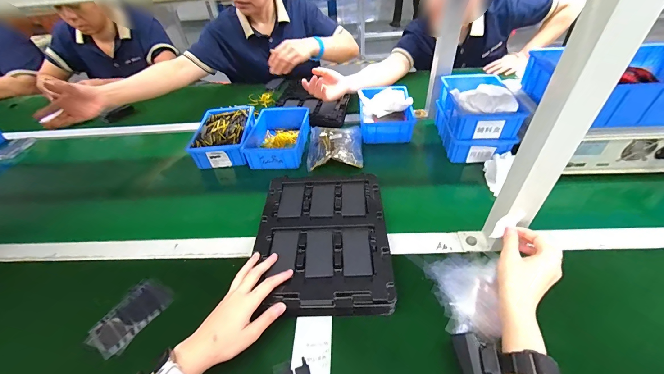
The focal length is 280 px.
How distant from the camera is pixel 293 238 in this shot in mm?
490

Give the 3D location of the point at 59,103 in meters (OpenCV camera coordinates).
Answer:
(-0.681, -0.208, 0.713)

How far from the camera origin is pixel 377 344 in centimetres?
39.3

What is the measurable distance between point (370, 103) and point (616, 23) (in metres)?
0.562

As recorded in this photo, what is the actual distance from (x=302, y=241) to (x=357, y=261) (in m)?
0.100

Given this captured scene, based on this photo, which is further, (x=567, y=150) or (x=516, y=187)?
(x=516, y=187)

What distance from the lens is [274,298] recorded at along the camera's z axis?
0.415m

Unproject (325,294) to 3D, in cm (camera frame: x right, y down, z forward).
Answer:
(-0.9, 15.6, 41.1)

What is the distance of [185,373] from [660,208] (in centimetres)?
98.5

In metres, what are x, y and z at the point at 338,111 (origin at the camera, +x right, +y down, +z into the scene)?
(0.019, -0.226, 0.849)

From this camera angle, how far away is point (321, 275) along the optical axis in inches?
17.07

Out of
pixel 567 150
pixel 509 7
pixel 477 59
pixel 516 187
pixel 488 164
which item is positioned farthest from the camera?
pixel 477 59

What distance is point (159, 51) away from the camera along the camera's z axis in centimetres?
106.1

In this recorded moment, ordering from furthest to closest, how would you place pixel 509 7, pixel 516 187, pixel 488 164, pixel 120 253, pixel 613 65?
pixel 509 7 → pixel 488 164 → pixel 120 253 → pixel 516 187 → pixel 613 65

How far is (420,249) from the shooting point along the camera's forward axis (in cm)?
49.3

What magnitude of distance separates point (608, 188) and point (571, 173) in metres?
0.131

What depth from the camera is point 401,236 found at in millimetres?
507

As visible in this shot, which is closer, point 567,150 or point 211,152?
point 567,150

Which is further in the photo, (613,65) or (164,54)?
(164,54)

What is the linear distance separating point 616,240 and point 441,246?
0.296 m

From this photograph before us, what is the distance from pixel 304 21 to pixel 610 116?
0.909 metres

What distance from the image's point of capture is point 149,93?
84.4 cm

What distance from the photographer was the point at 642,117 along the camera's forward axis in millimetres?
541
